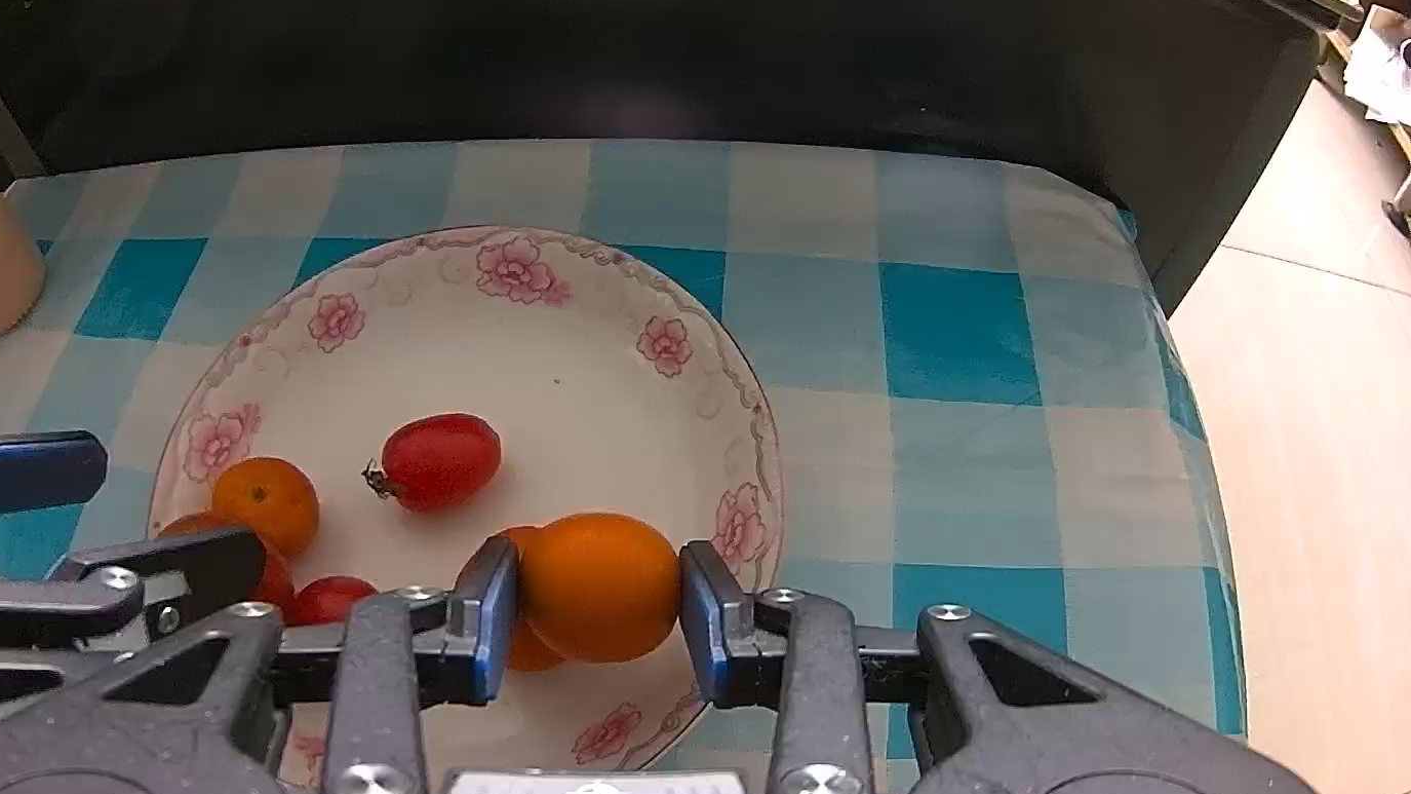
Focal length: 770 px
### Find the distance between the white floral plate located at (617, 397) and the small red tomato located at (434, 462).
My estimate is 60 mm.

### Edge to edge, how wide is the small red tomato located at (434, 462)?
About 33 mm.

